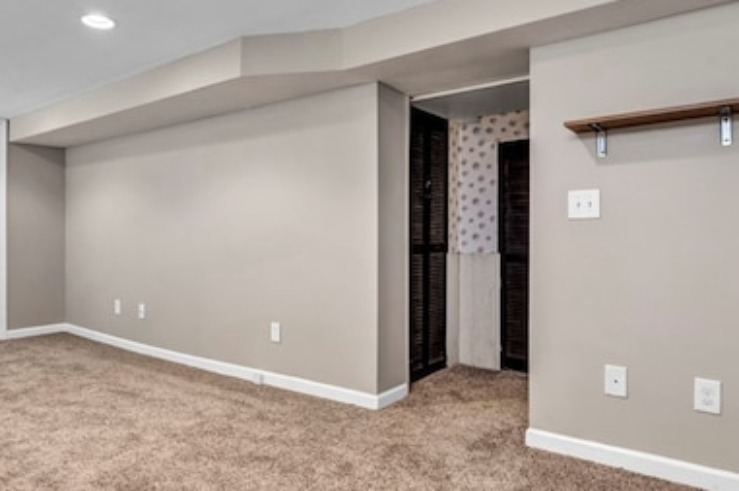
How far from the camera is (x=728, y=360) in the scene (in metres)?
2.36

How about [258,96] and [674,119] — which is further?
[258,96]

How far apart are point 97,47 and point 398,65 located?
72.3 inches

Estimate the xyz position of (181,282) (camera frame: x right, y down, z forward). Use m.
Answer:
(-1.55, 0.30, 4.43)

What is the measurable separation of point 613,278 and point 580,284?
0.14m

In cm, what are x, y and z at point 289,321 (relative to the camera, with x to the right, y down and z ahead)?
(-55, 51, 375)

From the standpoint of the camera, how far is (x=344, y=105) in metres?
3.48

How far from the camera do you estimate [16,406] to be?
3201 millimetres

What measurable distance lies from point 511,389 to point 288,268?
1.71 meters

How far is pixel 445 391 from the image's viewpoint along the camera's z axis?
3.78 metres

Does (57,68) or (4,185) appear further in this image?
(4,185)

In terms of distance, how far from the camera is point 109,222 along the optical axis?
509cm

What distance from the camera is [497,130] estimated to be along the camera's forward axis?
4.46 metres

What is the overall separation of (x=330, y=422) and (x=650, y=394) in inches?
61.9

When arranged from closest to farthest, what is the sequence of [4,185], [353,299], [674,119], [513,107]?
1. [674,119]
2. [353,299]
3. [513,107]
4. [4,185]

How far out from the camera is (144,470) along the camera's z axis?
7.82 ft

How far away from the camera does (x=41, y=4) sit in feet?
8.67

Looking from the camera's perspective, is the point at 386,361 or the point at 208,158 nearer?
the point at 386,361

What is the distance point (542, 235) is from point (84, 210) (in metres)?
4.52

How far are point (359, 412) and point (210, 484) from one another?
3.87 ft

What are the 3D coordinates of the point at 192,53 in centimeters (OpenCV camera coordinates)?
(-111, -120, 341)

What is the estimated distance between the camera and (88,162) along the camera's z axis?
17.5 feet

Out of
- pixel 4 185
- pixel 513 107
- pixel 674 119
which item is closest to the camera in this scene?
pixel 674 119
